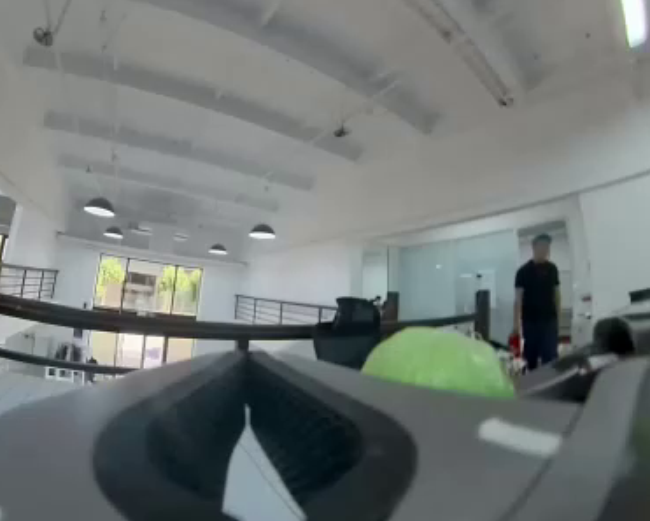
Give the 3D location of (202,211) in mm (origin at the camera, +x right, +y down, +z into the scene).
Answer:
(-2907, -1158, 5803)

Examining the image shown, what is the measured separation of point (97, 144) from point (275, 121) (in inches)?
125.89

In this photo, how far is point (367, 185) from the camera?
4.686 metres

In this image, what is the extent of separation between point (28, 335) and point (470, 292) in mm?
9309

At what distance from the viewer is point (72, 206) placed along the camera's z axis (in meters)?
4.188

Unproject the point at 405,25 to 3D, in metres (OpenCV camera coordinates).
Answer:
(0.946, -2.171, 2.053)

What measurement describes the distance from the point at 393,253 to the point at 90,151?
6.715m

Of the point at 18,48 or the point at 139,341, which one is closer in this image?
the point at 18,48

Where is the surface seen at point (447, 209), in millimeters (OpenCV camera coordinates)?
(1669, -636, 3598)

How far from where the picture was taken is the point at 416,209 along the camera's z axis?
155.90 inches

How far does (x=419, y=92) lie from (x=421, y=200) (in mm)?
1490

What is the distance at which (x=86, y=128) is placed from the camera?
274.3 centimetres

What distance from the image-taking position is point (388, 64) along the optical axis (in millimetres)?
2574

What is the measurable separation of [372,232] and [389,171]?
1051 millimetres

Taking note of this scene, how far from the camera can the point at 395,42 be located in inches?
89.78

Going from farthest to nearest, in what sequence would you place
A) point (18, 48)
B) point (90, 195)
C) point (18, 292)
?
point (90, 195) > point (18, 292) > point (18, 48)

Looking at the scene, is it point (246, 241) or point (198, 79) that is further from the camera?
point (246, 241)

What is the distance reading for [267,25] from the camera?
6.353 feet

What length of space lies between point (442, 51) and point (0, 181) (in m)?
5.928

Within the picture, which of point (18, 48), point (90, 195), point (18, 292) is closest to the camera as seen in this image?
point (18, 48)

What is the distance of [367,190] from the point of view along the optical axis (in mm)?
4673

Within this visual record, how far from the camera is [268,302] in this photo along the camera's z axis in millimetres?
6096

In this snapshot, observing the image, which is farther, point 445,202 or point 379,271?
point 379,271
